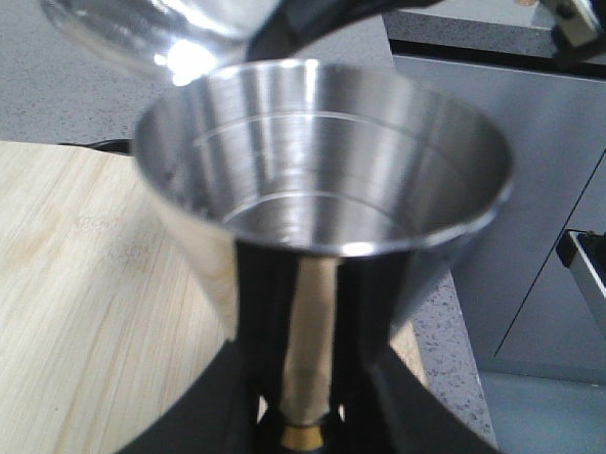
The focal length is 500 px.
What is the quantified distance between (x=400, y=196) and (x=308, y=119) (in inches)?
1.09

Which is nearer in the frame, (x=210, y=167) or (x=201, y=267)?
(x=201, y=267)

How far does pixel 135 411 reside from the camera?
0.592ft

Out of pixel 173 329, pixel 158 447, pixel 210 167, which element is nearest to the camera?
pixel 158 447

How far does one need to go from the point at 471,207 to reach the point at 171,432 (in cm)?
6.6

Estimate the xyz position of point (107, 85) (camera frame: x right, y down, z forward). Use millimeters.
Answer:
(-161, -117, 416)

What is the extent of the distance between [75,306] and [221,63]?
136 mm

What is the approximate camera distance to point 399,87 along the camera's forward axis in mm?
107

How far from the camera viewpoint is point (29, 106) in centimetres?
37.5

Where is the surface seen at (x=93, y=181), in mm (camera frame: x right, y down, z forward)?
(-116, -25, 281)

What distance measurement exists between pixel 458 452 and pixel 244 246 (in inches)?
1.52

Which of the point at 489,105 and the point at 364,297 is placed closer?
the point at 364,297

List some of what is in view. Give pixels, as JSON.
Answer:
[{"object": "beaker", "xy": [155, 26]}]

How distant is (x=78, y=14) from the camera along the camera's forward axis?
0.125 meters

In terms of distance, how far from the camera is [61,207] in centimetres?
26.1

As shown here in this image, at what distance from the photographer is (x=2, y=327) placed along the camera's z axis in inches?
7.92

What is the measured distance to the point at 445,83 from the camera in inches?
29.42

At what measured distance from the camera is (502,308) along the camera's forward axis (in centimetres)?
107.0
